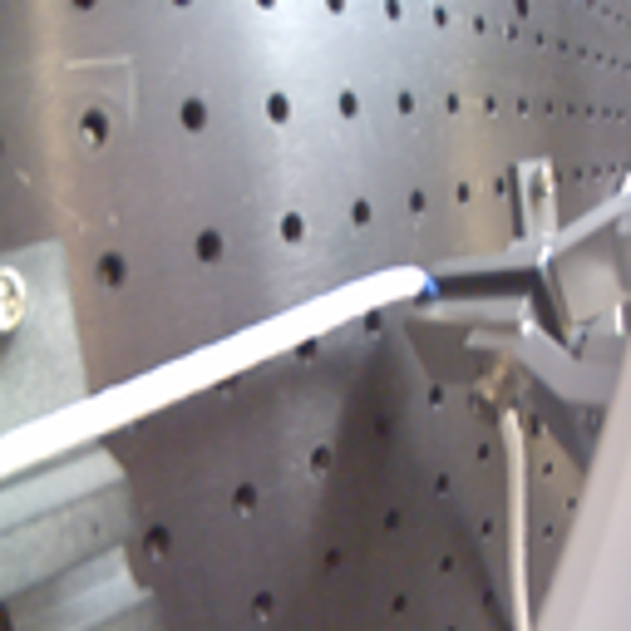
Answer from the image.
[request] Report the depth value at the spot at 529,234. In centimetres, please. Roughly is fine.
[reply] 20 centimetres
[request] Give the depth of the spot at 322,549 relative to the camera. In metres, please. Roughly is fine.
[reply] 0.15 metres
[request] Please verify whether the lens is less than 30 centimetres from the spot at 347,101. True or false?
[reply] True
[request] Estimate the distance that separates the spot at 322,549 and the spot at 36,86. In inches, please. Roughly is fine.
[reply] 5 inches
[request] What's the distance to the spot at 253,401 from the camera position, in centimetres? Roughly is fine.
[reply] 13 centimetres
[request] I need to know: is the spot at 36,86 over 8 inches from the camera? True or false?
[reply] False
